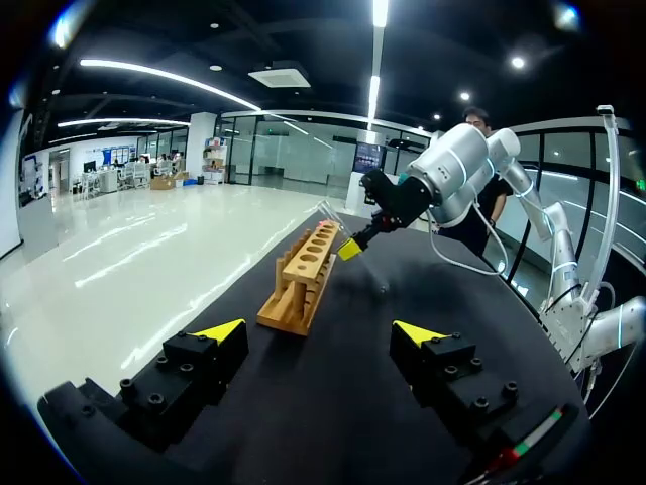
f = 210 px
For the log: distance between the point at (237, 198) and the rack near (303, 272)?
It comes to 4.73 metres.
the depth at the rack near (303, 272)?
0.23 metres from the camera.
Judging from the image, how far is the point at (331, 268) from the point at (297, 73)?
They're about 3.82 metres apart.
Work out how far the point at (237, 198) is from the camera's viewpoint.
That's 4.38 metres.
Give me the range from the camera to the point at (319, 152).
About 5.43 metres.
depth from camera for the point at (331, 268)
Roughly 0.44 metres from the viewpoint.
